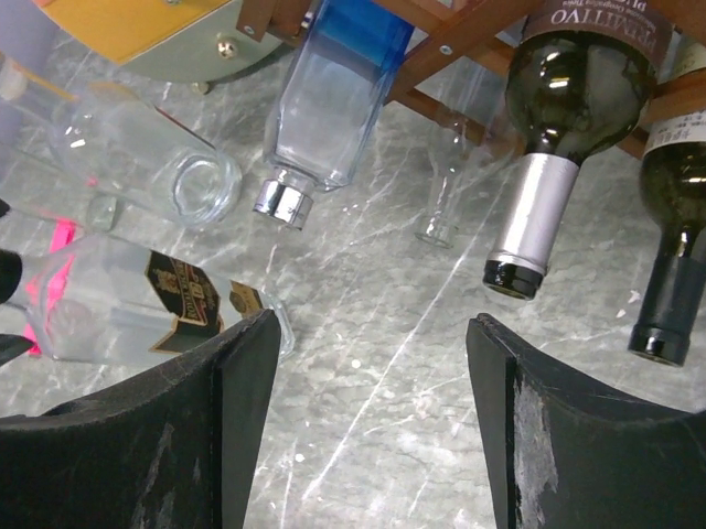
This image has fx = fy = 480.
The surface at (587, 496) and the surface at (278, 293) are 42.4 centimeters apart.
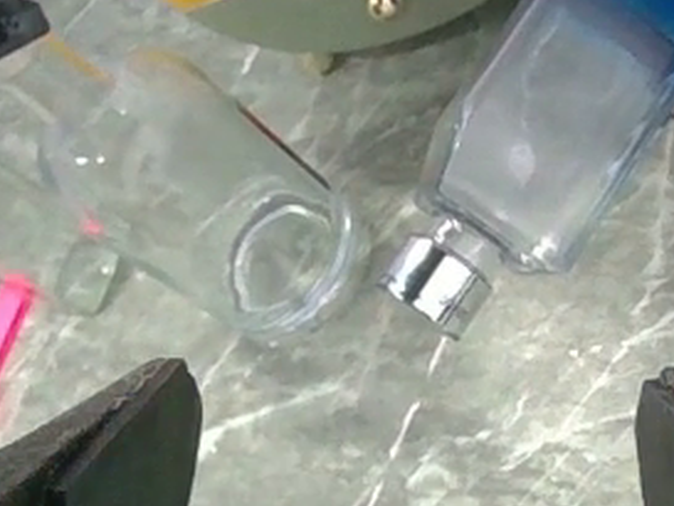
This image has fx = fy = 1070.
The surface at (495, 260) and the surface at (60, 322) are 41.0 centimeters apart.
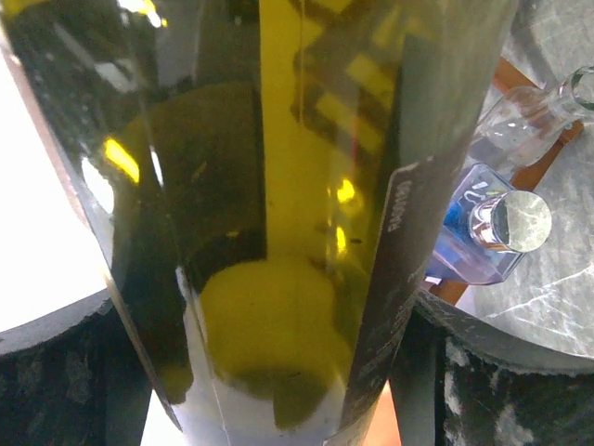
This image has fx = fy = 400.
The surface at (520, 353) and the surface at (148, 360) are 7.5 centimeters apart.
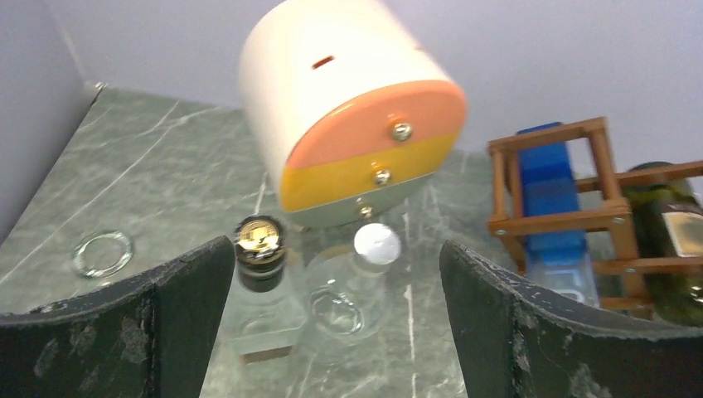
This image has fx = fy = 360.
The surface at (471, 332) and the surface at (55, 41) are 65.9 centimeters apart.
